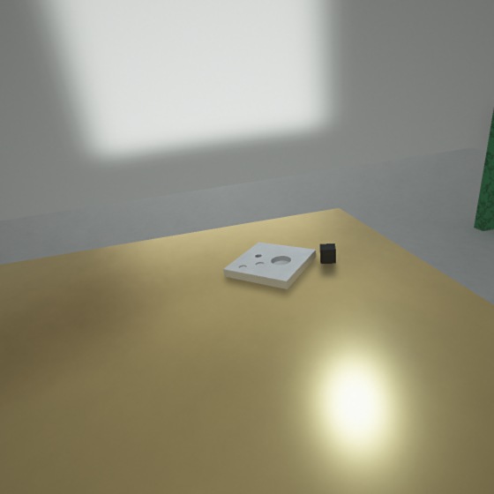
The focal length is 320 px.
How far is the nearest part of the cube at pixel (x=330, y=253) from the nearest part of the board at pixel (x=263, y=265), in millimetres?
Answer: 9 mm
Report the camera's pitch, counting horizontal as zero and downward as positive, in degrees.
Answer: 23 deg
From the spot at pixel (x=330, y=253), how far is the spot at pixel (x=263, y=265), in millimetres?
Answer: 136 mm
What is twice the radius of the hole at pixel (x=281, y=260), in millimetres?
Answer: 42 mm
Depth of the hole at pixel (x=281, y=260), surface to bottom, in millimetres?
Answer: 11 mm
